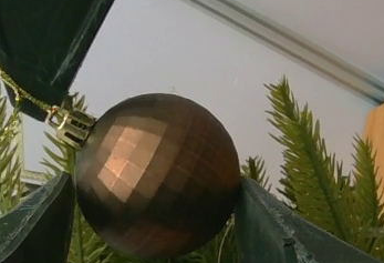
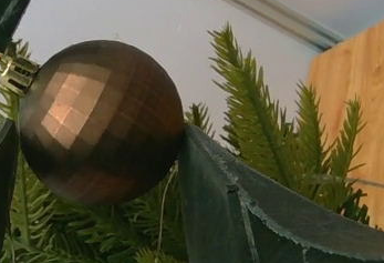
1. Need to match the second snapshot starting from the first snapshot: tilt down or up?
down
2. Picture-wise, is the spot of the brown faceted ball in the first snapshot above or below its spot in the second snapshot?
below
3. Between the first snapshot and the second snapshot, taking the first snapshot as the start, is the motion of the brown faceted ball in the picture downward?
no
